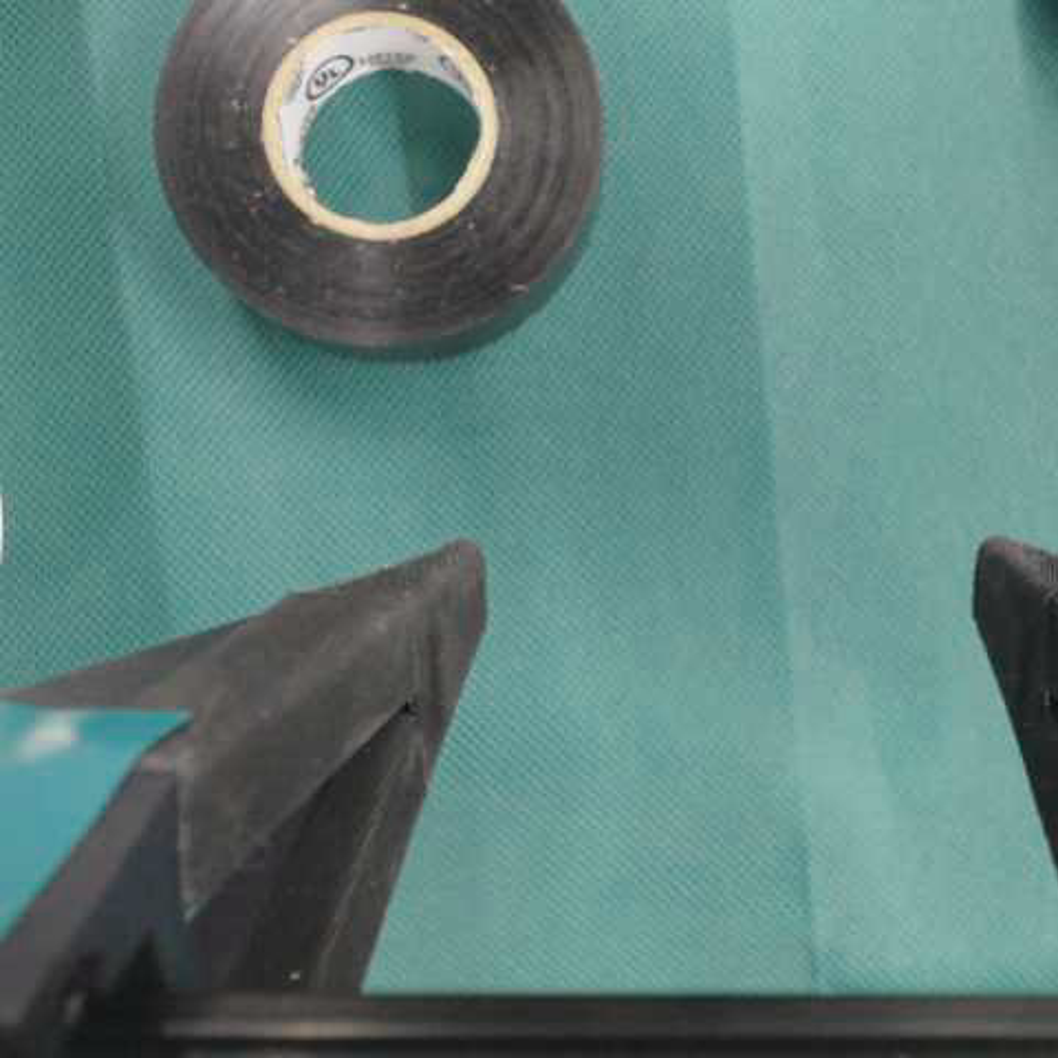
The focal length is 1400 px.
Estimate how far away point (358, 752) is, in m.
0.142
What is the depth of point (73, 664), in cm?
23.0
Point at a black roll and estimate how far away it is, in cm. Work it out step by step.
Position in the image: (448, 274)
Edges: (162, 177), (598, 177)
Apparent size = 598 - 162 = 436 px
Real size: about 6.8 cm
Depth = focal length * real size / apparent size = 1400 * 6.8 / 436 = 21.8 cm
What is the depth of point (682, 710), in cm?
23.8
